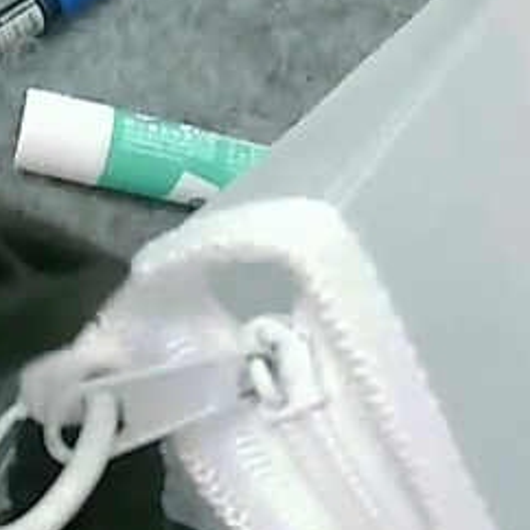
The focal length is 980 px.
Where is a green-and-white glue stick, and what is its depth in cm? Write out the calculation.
Pixel: (84, 143)
Edges: (130, 192), (147, 117)
Apparent size = √((147 - 130)² + (192 - 117)²) = 77 px
Physical size ≈ 1.9 cm
Depth = focal length × physical size / apparent size = 980 × 1.9 / 77 = 24.2 cm
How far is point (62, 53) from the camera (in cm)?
26.4
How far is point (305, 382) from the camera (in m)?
0.12
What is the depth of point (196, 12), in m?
0.28
